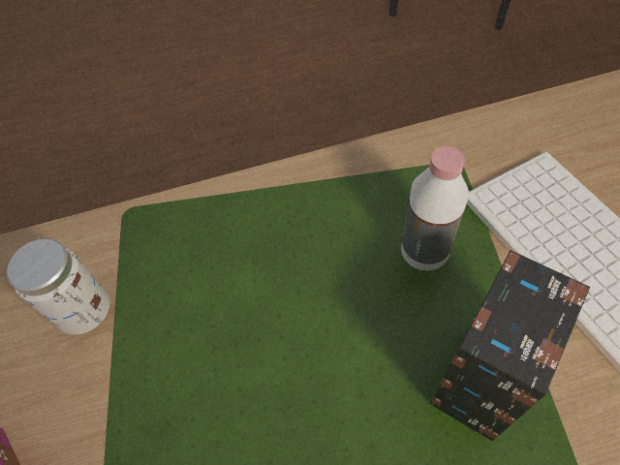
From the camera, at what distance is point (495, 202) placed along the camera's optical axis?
2.058 ft

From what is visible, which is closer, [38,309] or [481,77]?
[38,309]

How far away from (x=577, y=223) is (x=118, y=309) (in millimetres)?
536

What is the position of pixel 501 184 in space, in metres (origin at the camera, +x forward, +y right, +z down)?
(0.641, 0.233, -0.058)

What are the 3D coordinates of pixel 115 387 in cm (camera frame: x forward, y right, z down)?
(55.0, -20.3, 16.1)

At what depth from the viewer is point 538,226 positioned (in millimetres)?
607

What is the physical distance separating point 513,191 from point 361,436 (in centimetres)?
33.9

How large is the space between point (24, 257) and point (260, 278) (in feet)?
0.79

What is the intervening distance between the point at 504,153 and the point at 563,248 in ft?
0.52

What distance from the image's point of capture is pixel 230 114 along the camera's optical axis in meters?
1.72

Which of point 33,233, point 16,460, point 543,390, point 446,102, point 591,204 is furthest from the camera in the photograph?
point 446,102

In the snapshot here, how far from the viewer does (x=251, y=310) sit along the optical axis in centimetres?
58.8

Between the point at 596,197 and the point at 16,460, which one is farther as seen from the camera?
the point at 596,197

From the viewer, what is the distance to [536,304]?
1.322 feet

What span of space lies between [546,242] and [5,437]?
60.7 cm

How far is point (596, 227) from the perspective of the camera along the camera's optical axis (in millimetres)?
602

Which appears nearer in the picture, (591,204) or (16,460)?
(16,460)

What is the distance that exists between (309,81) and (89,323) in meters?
1.38

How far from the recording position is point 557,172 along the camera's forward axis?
646 mm

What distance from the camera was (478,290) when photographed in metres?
0.59

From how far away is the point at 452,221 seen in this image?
523 millimetres

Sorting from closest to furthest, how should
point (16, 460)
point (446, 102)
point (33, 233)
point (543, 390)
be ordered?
point (543, 390) < point (16, 460) < point (33, 233) < point (446, 102)

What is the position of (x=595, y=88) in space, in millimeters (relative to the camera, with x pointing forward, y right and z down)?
(743, 402, -203)
